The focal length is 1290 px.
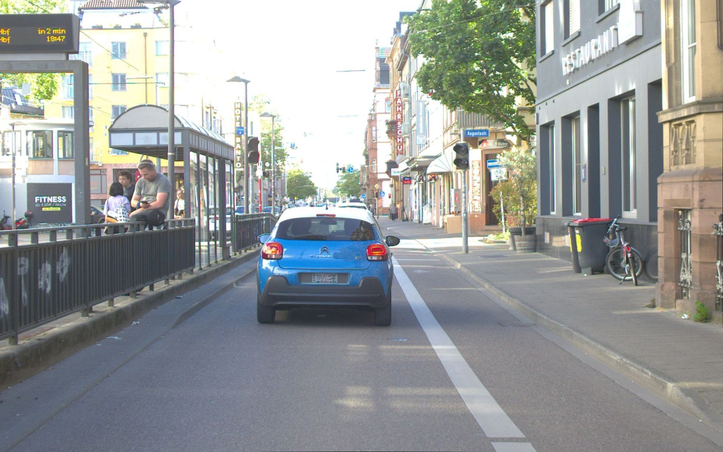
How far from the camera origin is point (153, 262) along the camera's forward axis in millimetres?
17107

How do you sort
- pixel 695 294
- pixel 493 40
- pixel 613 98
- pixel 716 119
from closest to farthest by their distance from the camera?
pixel 716 119 → pixel 695 294 → pixel 613 98 → pixel 493 40

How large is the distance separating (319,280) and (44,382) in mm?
5320

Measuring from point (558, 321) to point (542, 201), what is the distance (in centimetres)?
2351

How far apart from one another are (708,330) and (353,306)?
4.32 metres

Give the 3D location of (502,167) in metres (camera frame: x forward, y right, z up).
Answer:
(46.26, 5.12, 1.91)

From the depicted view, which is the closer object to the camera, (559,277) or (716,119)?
(716,119)

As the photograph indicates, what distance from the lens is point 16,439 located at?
8.21 meters

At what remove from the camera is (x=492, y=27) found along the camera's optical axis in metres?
42.7

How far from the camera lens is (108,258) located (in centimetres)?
1427

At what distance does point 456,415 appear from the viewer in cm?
960

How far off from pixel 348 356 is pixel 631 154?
1358 centimetres

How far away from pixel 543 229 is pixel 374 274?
64.7 feet

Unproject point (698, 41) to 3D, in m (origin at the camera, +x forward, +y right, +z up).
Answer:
(16.85, 4.43, 2.34)

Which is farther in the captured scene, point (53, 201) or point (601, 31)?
point (53, 201)

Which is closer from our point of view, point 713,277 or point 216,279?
point 713,277

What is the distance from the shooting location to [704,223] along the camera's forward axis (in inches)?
606

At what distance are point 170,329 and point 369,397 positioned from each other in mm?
4851

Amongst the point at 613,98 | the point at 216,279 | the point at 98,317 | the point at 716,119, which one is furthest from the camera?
the point at 613,98

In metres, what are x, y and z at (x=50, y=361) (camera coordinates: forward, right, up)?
(11.09, -2.65, -1.20)

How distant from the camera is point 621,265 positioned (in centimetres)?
2218

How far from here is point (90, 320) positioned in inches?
509

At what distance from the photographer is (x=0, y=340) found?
1007 centimetres
